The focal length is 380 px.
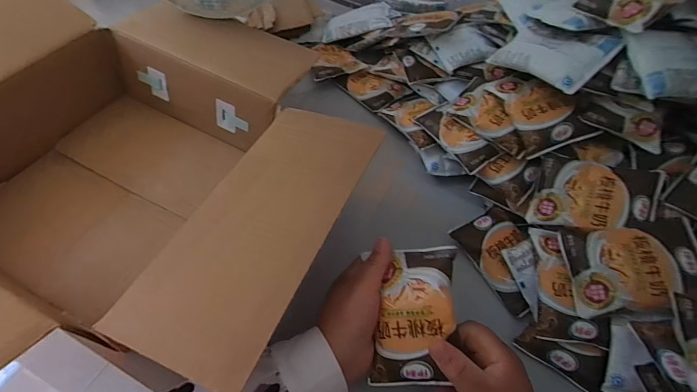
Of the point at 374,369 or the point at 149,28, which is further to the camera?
the point at 149,28

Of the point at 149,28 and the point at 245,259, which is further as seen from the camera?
the point at 149,28

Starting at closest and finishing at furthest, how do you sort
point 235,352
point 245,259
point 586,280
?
point 235,352 → point 245,259 → point 586,280

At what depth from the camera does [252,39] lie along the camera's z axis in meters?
0.554

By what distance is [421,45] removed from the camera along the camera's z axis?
636mm

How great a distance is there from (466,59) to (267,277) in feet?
1.524

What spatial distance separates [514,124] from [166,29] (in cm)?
49.6

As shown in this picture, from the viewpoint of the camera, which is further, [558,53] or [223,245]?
[558,53]

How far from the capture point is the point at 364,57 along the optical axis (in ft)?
2.438

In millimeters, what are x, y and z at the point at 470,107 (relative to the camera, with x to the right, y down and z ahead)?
(168, -123, 528)

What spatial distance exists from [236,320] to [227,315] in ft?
0.033

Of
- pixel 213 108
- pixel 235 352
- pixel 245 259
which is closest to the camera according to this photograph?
pixel 235 352

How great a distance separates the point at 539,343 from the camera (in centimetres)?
42.1

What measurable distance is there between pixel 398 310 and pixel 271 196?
0.543ft

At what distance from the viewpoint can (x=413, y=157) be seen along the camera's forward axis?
1.958ft

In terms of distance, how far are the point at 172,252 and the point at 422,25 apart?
1.618ft

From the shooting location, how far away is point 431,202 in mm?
546

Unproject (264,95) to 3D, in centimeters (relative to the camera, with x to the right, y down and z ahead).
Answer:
(-10.7, -12.8, 48.5)

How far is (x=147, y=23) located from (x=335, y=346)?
50.1 centimetres

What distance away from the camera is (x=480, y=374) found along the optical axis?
0.321 meters

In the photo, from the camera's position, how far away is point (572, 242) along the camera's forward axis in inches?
17.19

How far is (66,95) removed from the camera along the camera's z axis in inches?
19.74

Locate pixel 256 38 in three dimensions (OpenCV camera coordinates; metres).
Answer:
(-0.134, -0.230, 0.556)
